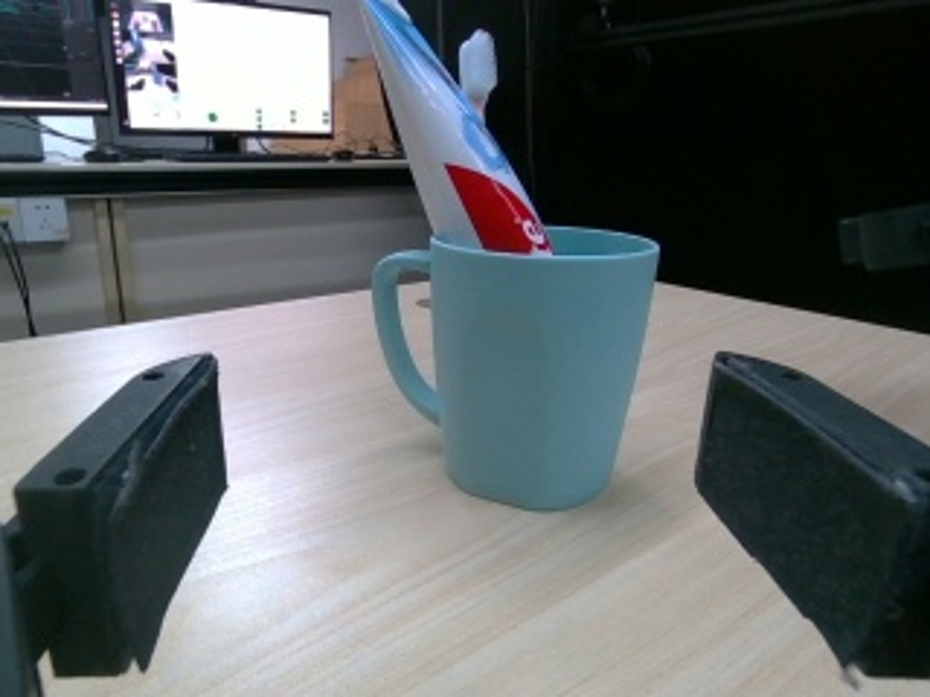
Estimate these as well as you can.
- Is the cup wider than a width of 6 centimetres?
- Yes.
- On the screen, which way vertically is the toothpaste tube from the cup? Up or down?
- Up.
